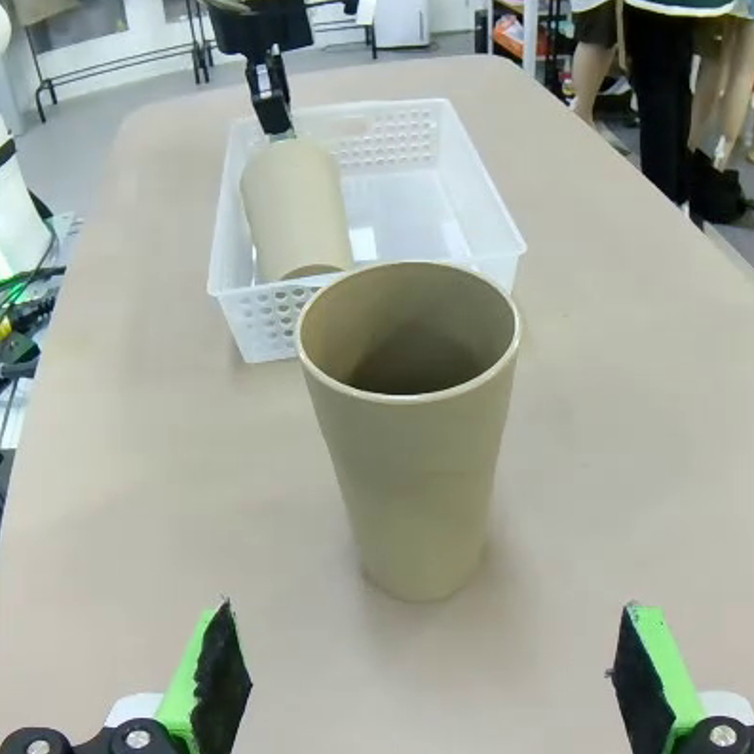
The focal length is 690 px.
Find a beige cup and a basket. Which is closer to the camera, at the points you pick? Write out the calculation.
Beige cup: pixel (407, 344), depth ≈ 31.0 cm
Basket: pixel (424, 202), depth ≈ 63.2 cm
Compare the depths: 31.0 < 63.2
Closer to the camera: beige cup
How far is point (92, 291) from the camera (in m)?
0.56
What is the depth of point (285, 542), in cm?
37.8
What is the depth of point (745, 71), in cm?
191.5
